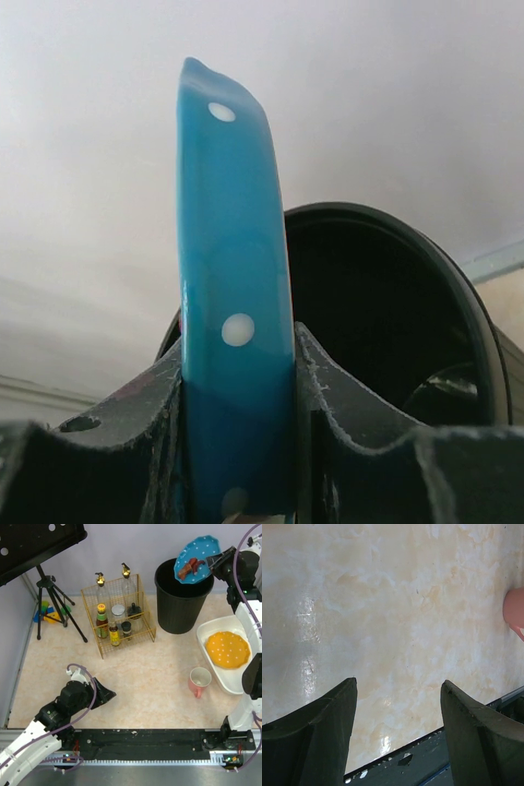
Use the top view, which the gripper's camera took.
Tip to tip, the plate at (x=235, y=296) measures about 4.0 inches.
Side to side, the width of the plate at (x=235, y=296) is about 1.0 inches.
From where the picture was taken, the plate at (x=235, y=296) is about 4.1 inches away.
